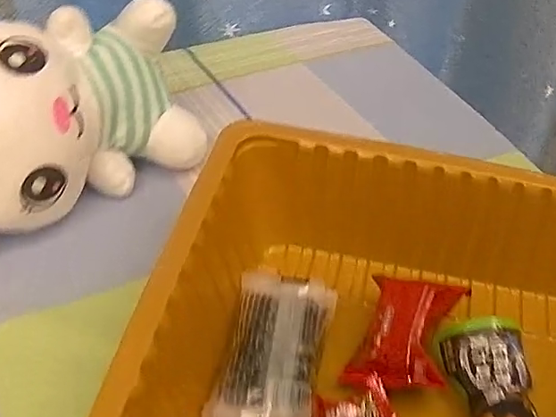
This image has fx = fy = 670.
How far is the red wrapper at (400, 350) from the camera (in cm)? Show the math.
Real size ≈ 5.7 cm
Endpoints: (389, 391), (420, 280)
Size in pixels = √((420 − 389)² + (391 − 280)²) = 115 px
Depth = focal length × real size / size in pixels = 670 × 5.7 / 115 = 33.2 cm
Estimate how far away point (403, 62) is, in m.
0.54
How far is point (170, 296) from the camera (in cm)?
27.1
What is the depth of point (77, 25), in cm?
35.7
